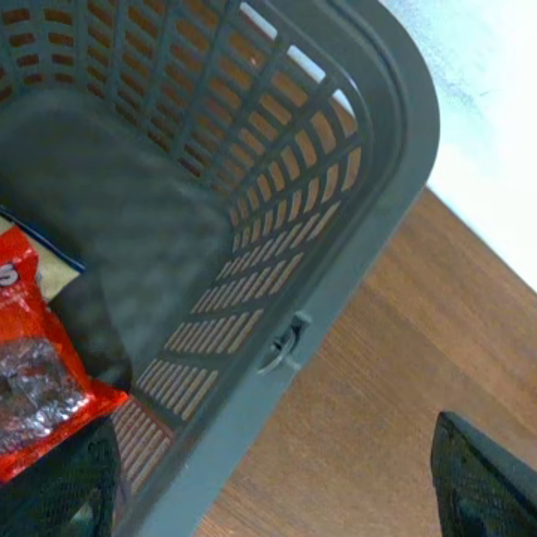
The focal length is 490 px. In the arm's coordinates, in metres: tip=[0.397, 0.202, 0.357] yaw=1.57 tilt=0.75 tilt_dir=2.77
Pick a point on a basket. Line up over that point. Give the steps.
Basket: pixel (196, 133)
Spot straight below the gripper: (180, 407)
Offset right in the image ≈ 0.018 m
Offset up in the image ≈ 0.206 m
Image right, in the arm's axes = (cos(yaw), sin(yaw)) = (cos(1.57), sin(1.57)) = (0.001, 1.000)
Image up, in the arm's axes = (-sin(yaw), cos(yaw)) = (-1.000, 0.001)
Move = offset right * image right + offset up * image up = 0.018 * (0.001, 1.000) + 0.206 * (-1.000, 0.001) = (-0.206, 0.018) m
Goal = tip + move = (0.397, 0.202) + (-0.206, 0.018) = (0.191, 0.220) m
Length of the move = sqrt((-0.206)^2 + 0.018^2) = 0.207 m
Lined up to begin with (within 0.02 m)? 0.207 >= 0.02, so no
